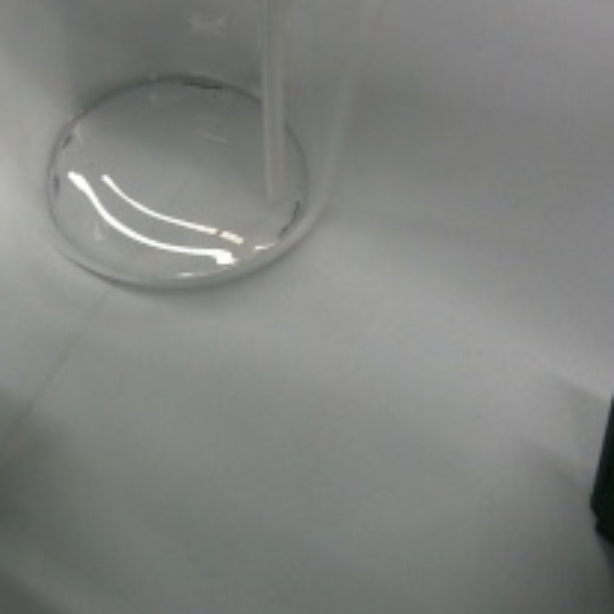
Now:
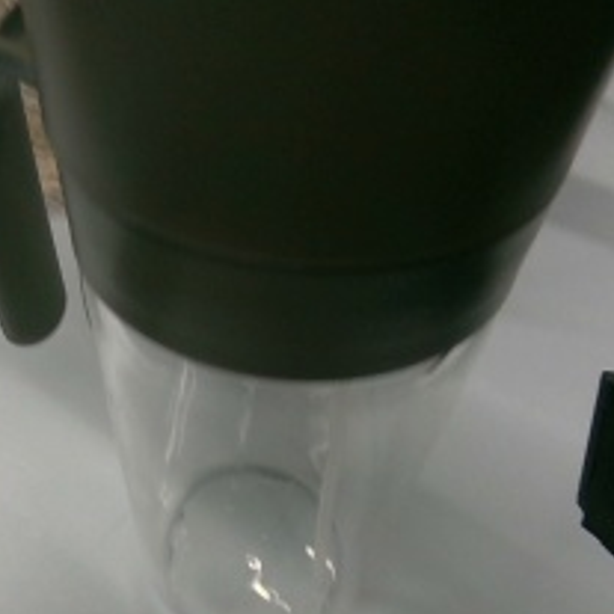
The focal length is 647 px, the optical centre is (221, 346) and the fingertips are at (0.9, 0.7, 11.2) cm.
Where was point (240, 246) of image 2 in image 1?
out of view
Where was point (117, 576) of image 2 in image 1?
out of view
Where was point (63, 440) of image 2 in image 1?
out of view
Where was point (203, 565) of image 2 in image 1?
[104, 197]
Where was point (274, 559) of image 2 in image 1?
[206, 181]
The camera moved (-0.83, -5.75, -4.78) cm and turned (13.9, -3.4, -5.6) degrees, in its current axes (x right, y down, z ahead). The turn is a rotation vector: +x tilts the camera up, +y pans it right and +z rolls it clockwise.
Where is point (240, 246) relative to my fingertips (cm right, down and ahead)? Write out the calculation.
In image 1: out of view, so can't triangulate
Estimated depth ≈ 11.3 cm
Right of the camera = (x - centre x) × depth / focal length = (240 - 221) × 11.3 / 647 = 0.3 cm
Down from the camera = (y - centre y) × depth / focal length = (246 - 346) × 11.3 / 647 = -1.7 cm
From the fingertips = (right, down, depth) - fingertips = (0.3, -1.7, 11.3) - (0.9, 0.7, 11.2) = (-0.6, -2.4, 0.1) cm
Between the fingers? no
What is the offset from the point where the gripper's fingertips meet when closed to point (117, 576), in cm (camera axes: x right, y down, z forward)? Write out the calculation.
In image 1: out of view, so can't triangulate
Estimated depth ≈ 16.8 cm
Right of the camera = (x - centre x) × depth / focal length = (117 - 221) × 16.8 / 647 = -2.7 cm
Down from the camera = (y - centre y) × depth / focal length = (576 - 346) × 16.8 / 647 = 6.0 cm
From the fingertips = (right, down, depth) - fingertips = (-2.7, 6.0, 16.8) - (0.9, 0.7, 11.2) = (-3.6, 5.3, 5.6) cm
Between the fingers? no
